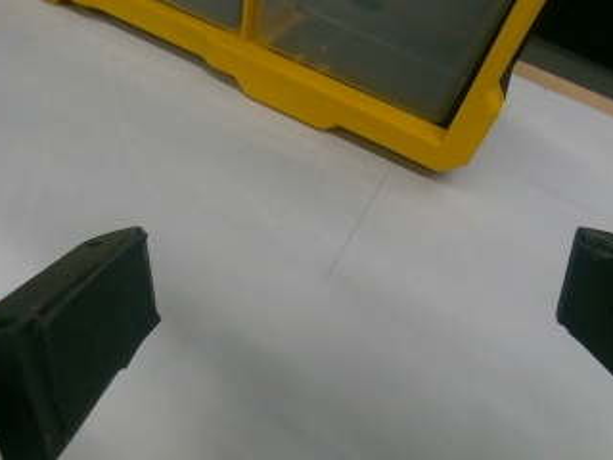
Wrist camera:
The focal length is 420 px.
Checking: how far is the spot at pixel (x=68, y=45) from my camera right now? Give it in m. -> 0.237 m.
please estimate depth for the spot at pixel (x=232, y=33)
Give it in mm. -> 229 mm.
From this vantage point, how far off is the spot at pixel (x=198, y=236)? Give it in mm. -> 169 mm.
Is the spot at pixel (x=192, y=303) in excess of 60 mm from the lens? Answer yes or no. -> Yes.
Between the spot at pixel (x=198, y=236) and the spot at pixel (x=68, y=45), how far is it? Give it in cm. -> 15.5 cm.
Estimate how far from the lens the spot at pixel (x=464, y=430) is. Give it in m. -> 0.139 m.
